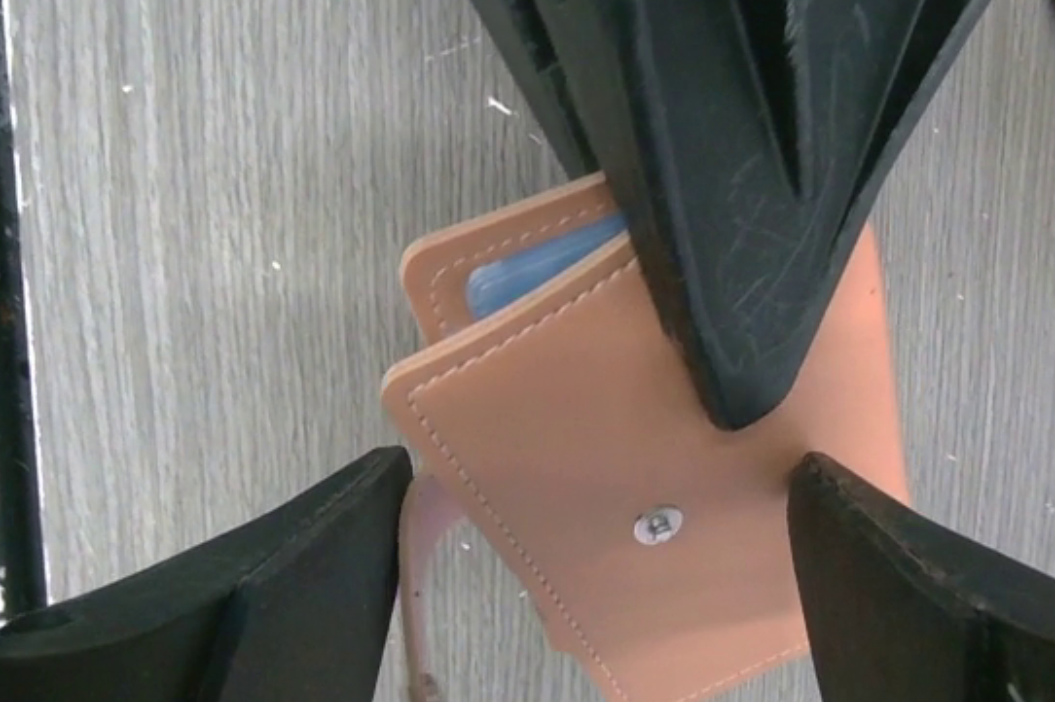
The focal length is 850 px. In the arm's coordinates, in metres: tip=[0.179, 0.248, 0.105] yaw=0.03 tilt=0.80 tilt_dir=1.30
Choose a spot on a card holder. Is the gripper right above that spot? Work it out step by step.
Card holder: pixel (623, 500)
Spot straight below the gripper: (593, 468)
Gap right in the image ≈ 0.000 m
Gap up in the image ≈ -0.001 m
Image right, in the arm's axes = (cos(yaw), sin(yaw)) = (cos(0.03), sin(0.03)) = (1.000, 0.030)
Image up, in the arm's axes = (-sin(yaw), cos(yaw)) = (-0.030, 1.000)
Move = gap right * image right + gap up * image up = 0.000 * (1.000, 0.030) + (-0.001) * (-0.030, 1.000) = (0.000, -0.001) m
Goal = tip + move = (0.179, 0.248) + (0.000, -0.001) = (0.179, 0.247) m
Length of the move = sqrt(0.000^2 + (-0.001)^2) = 0.001 m
Lined up (within 0.02 m)? 0.001 < 0.02, so yes
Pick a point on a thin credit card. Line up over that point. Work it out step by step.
Thin credit card: pixel (503, 279)
Spot straight below the gripper: (593, 468)
Gap right in the image ≈ -0.020 m
Gap up in the image ≈ 0.034 m
Image right, in the arm's axes = (cos(yaw), sin(yaw)) = (cos(0.03), sin(0.03)) = (1.000, 0.030)
Image up, in the arm's axes = (-sin(yaw), cos(yaw)) = (-0.030, 1.000)
Move = gap right * image right + gap up * image up = -0.020 * (1.000, 0.030) + 0.034 * (-0.030, 1.000) = (-0.021, 0.033) m
Goal = tip + move = (0.179, 0.248) + (-0.021, 0.033) = (0.158, 0.281) m
Length of the move = sqrt((-0.021)^2 + 0.033^2) = 0.039 m
Lined up already (within 0.02 m)? 0.039 >= 0.02, so no
